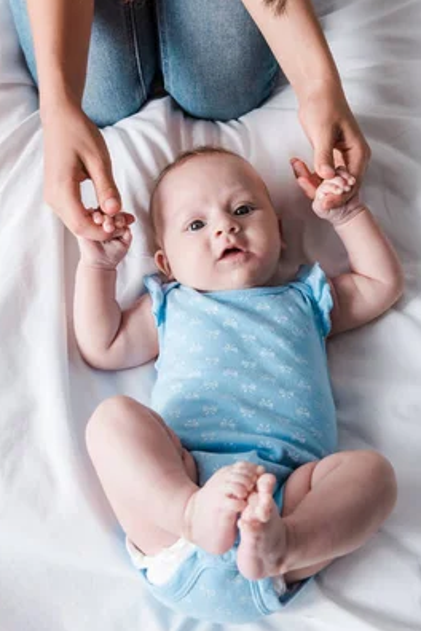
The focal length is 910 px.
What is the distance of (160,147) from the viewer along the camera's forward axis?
1.33 metres

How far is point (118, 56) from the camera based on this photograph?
1.35 metres

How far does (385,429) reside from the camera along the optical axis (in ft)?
3.57

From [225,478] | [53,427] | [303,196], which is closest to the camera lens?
[225,478]

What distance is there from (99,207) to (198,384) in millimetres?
242

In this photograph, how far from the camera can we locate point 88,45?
48.2 inches

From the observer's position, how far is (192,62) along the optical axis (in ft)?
4.50

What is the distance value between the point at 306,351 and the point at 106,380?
0.83 ft

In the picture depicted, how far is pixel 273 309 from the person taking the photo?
114 centimetres

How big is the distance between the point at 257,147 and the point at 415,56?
0.30 m

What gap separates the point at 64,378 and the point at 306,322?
0.30 m

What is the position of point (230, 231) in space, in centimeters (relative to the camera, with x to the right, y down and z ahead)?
(3, -11, 115)

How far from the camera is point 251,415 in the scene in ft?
3.44

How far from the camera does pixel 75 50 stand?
1190mm

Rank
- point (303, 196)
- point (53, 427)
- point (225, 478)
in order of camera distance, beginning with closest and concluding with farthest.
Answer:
point (225, 478) < point (53, 427) < point (303, 196)

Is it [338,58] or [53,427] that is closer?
[53,427]

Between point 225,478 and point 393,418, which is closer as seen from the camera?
point 225,478

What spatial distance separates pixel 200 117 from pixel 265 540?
78 cm

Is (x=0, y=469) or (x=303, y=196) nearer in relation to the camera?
(x=0, y=469)

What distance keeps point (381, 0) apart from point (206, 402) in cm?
77

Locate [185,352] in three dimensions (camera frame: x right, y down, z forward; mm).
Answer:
(-30, 45, 1105)

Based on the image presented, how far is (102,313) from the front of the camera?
3.67 ft

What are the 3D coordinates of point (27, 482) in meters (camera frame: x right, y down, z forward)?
(-0.20, 0.18, 1.01)
